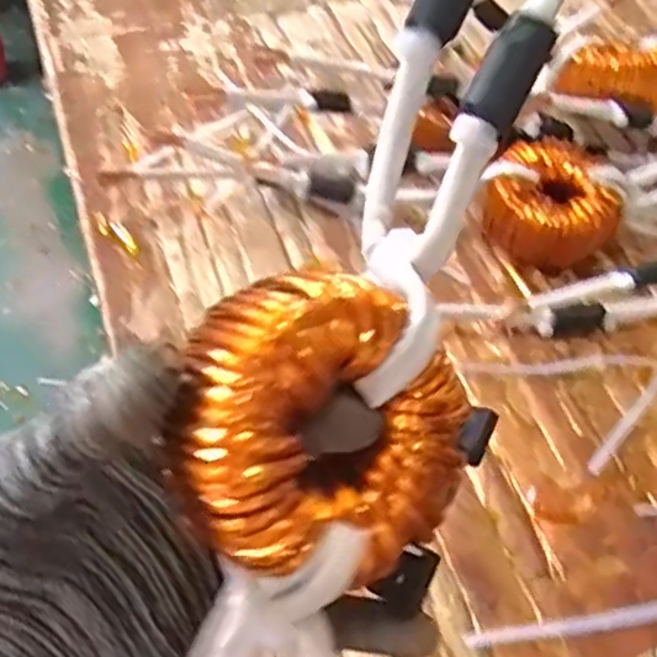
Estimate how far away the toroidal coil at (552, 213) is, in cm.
49.4
